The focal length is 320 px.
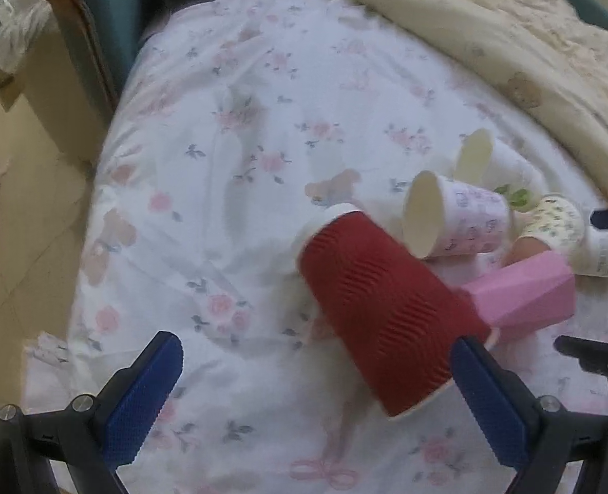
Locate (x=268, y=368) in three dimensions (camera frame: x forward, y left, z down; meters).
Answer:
(0.205, 0.025, 0.083)

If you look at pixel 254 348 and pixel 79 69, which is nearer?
pixel 254 348

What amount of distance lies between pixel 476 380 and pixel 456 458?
16.3 cm

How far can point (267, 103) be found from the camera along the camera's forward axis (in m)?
0.314

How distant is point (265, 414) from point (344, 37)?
18.83 inches

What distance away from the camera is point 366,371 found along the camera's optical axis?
169 millimetres

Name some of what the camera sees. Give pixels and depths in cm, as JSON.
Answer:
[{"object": "red cup", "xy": [385, 310], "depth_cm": 16.1}, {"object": "pink cup", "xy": [526, 294], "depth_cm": 18.6}, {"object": "patterned cup", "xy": [459, 223], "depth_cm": 20.4}, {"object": "flowery bed sheet", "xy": [262, 121], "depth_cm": 30.1}]

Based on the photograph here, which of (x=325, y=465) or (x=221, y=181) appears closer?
(x=325, y=465)

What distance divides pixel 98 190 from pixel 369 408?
0.297 m

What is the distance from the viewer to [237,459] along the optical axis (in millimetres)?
171

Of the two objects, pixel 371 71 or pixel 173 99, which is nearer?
pixel 173 99

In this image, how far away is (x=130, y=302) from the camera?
20.1cm

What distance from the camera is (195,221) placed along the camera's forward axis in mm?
243

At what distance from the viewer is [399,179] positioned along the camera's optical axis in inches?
11.29

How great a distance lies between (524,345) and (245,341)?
0.236 metres

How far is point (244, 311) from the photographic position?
0.731 ft

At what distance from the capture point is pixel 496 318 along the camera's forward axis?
0.185 metres

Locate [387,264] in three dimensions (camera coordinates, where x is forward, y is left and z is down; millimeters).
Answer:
(175, -47, 10)
